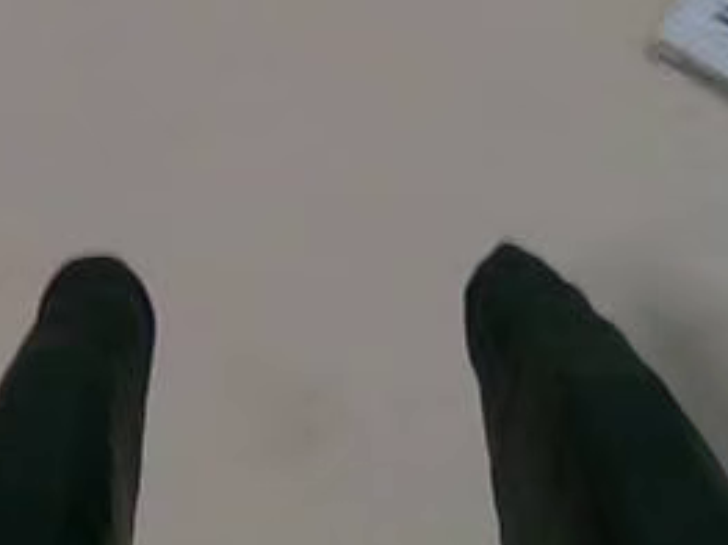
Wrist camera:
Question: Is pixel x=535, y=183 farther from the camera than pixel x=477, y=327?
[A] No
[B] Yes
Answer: [B] Yes

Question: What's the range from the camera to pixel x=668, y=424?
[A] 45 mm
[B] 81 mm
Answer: [B] 81 mm

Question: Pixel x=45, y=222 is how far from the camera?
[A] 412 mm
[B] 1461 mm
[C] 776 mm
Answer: [A] 412 mm

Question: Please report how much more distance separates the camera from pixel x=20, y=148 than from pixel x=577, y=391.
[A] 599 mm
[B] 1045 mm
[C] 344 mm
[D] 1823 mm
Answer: [C] 344 mm

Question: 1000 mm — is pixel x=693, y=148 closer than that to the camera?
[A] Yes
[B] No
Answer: [A] Yes

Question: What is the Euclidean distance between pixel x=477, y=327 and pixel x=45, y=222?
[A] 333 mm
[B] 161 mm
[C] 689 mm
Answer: [A] 333 mm

